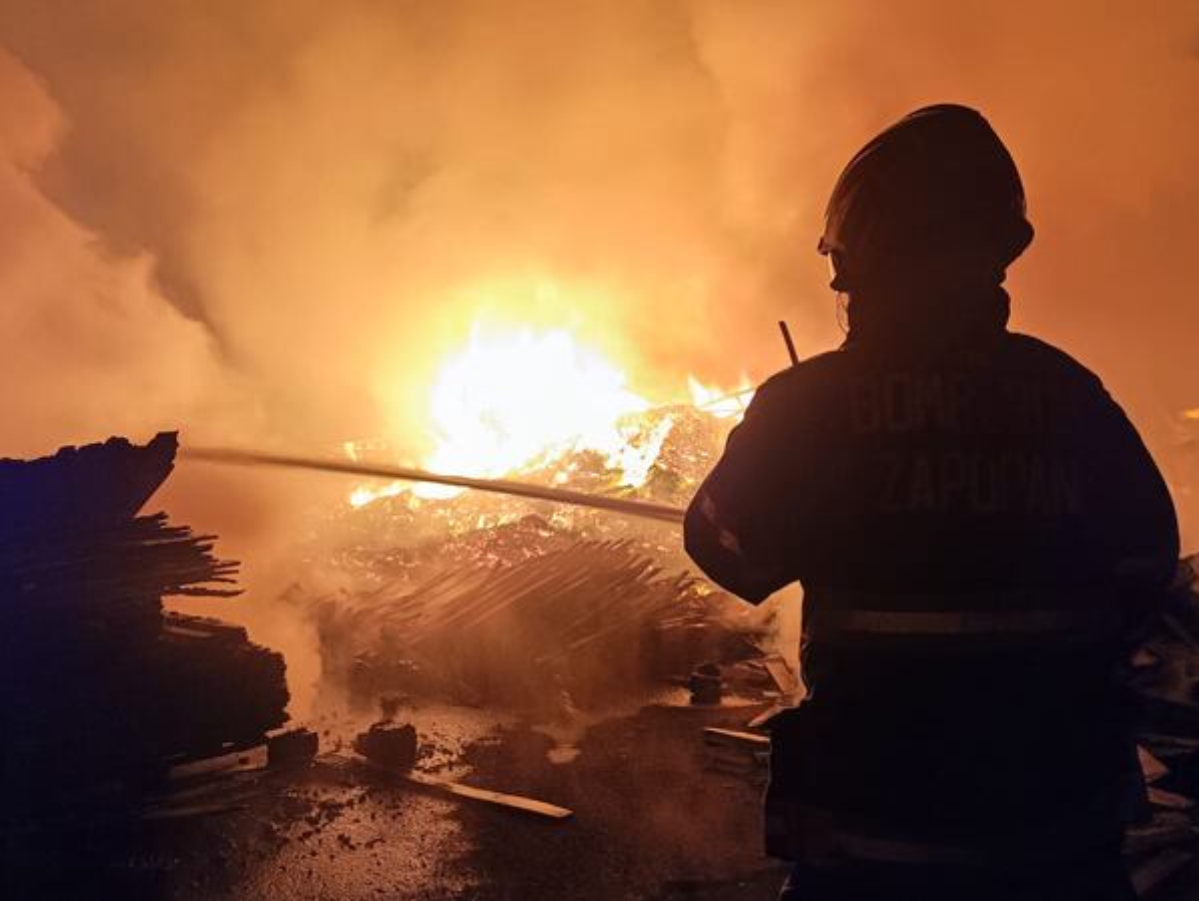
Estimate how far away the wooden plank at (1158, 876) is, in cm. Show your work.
Opposite edges: (1135, 892), (1190, 853)
Real size ≈ 39.5 cm
Apparent size = sqrt((1190 - 1135)^2 + (892 - 853)^2) = 67 px
Focal length ≈ 850 px
Depth = focal length * real size / apparent size = 850 * 39.5 / 67 = 501.1 cm
